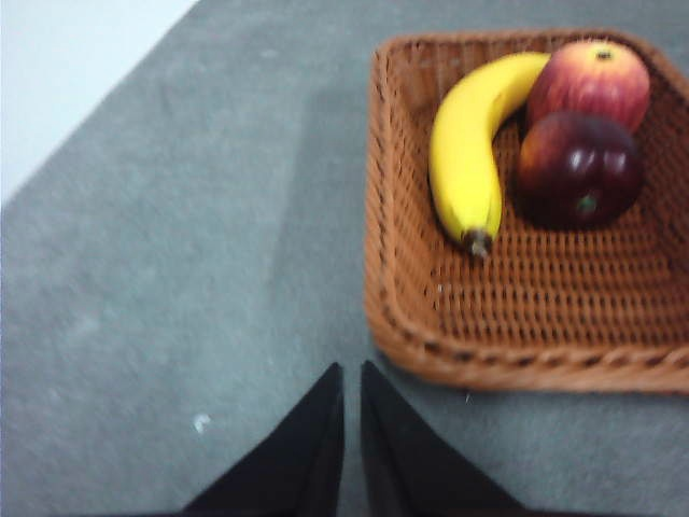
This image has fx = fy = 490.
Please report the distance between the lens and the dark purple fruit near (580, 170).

251 mm

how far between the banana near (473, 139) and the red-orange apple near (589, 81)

75 mm

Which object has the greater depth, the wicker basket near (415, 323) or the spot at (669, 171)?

the spot at (669, 171)

